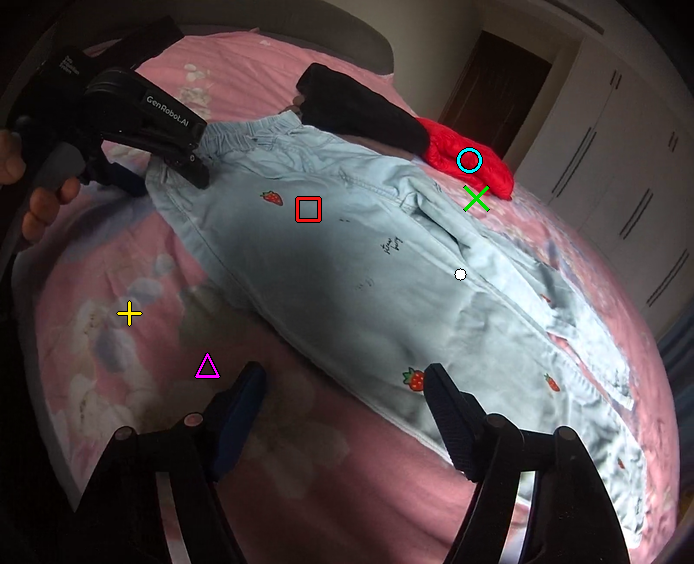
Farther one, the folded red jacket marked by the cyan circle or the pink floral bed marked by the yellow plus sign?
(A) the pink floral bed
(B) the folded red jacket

B

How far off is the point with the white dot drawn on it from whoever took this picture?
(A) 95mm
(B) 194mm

B

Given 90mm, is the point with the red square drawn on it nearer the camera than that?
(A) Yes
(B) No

B

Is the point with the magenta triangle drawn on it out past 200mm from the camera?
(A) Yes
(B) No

B

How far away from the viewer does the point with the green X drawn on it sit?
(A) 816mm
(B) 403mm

B

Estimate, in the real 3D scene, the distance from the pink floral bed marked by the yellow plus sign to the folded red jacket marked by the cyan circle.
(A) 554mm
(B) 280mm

A

